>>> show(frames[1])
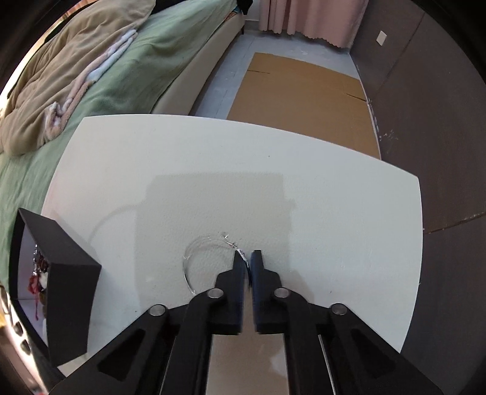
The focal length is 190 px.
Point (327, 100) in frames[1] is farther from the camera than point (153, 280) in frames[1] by 620 millimeters.
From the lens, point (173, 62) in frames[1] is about 368 millimeters away.
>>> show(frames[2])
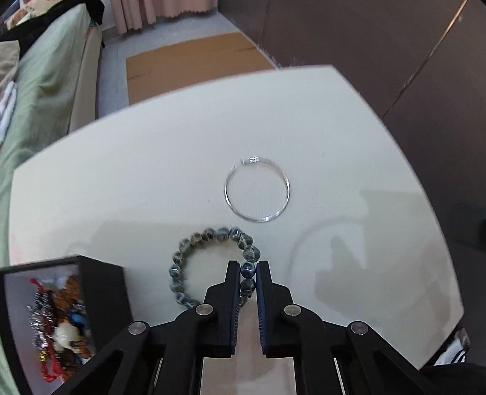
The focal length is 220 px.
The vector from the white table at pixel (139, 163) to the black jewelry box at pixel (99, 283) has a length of 108 millimeters.
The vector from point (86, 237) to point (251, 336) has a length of 150 millimeters.
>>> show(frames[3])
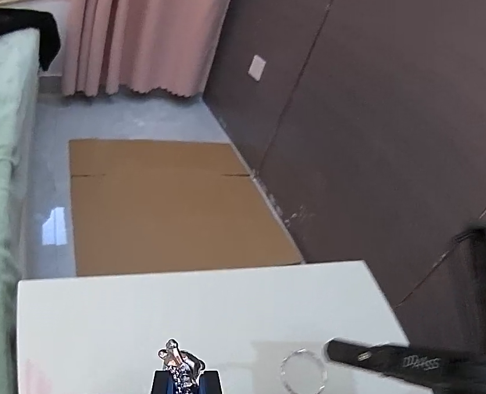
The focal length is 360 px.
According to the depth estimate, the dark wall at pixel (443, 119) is 726 millimeters from the camera.
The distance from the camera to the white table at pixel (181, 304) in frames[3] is 342 millimeters.
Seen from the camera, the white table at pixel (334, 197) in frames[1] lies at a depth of 138 millimeters.
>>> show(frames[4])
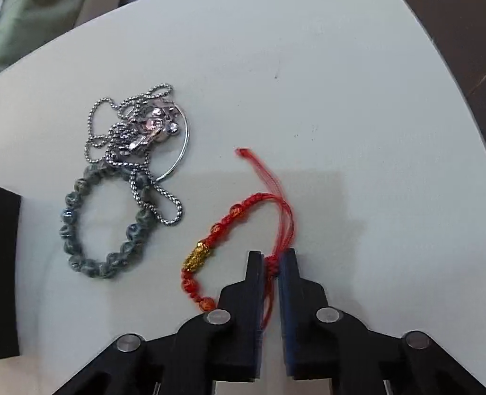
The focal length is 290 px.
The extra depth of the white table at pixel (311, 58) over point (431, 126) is 24 millimeters.
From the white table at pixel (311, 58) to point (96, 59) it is 158 millimeters.
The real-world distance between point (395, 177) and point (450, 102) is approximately 61 millimeters.
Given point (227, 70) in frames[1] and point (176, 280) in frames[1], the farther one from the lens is point (227, 70) in frames[1].
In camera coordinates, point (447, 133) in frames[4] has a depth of 122 millimeters.
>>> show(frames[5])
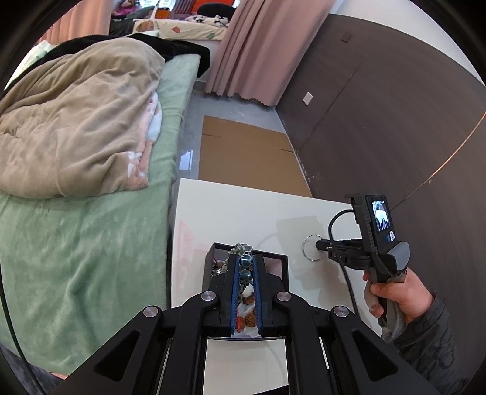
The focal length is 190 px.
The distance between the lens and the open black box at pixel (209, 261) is 219 millimeters.
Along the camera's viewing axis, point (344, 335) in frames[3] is 382 millimeters out.
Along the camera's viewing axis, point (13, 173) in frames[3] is 486 millimeters out.
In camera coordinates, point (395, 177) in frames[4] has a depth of 124 millimeters.
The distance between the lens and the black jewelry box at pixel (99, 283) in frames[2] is 97 millimeters.
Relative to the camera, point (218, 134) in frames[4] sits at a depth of 148 millimeters.
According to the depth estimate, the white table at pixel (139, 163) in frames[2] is 172 millimeters from the camera.
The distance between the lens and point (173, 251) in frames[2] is 148 millimeters.
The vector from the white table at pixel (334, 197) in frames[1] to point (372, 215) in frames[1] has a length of 40 millimeters.
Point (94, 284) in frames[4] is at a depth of 140 millimeters.
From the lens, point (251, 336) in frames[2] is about 129 millimeters away.
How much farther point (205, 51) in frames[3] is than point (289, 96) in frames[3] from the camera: 373 millimeters.
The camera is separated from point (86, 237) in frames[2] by 144 millimeters.
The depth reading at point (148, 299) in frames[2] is 133 millimeters.
